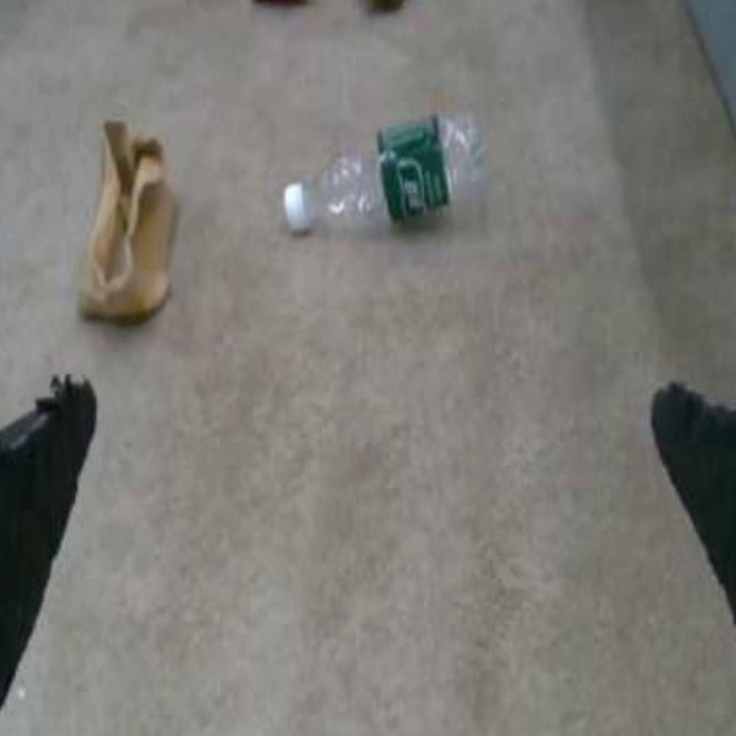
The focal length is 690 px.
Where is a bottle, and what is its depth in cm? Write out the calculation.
Position in the image: (423, 169)
Opposite edges: (284, 208), (484, 148)
Span in pixels = sqrt((484 - 284)^2 + (208 - 148)^2) = 209 px
Actual span ≈ 18.3 cm
Distance from the camera = focal length * actual span / span in pixels = 690 * 18.3 / 209 = 60.4 cm
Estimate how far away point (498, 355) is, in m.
0.530
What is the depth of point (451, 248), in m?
0.611
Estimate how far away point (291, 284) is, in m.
0.606
